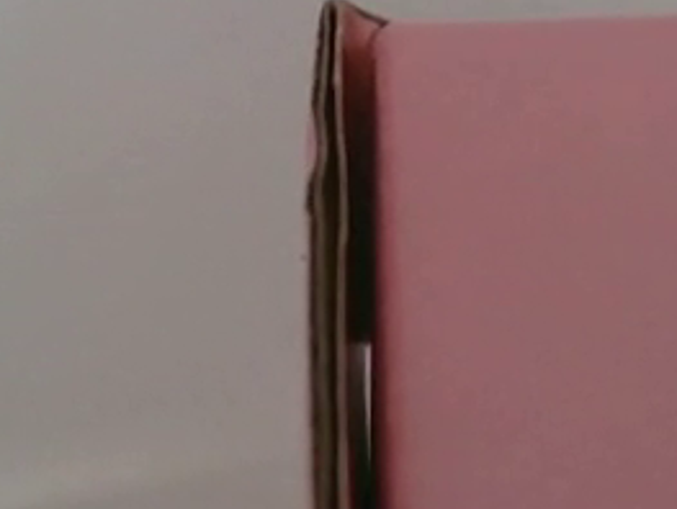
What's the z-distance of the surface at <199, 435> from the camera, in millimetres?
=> I'd say 217 millimetres.
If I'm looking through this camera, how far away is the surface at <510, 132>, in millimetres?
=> About 61 millimetres from the camera.
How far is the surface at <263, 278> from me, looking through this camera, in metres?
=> It's roughly 0.23 metres from the lens.
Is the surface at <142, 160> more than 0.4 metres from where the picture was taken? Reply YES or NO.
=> NO
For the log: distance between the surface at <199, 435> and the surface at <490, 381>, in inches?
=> Somewhere around 7 inches.
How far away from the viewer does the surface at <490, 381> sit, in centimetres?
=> Roughly 6 centimetres from the viewpoint.
